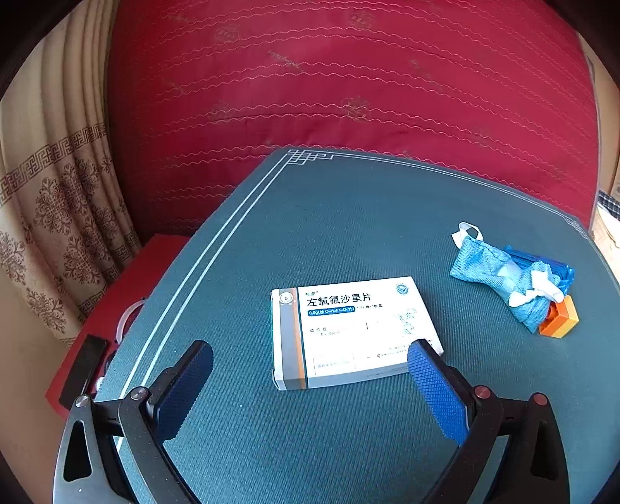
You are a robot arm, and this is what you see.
Compared with the point at x=226, y=145, the point at x=184, y=214 is farther from the lens by 5.1 inches.
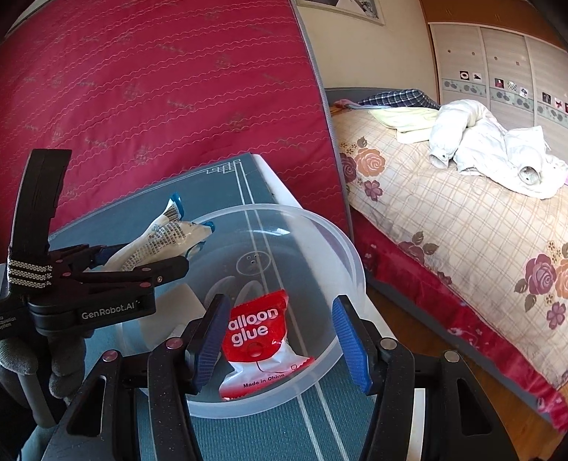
Compared with the point at x=139, y=331, the point at x=283, y=76 is farther from the lens by 19.1 inches.
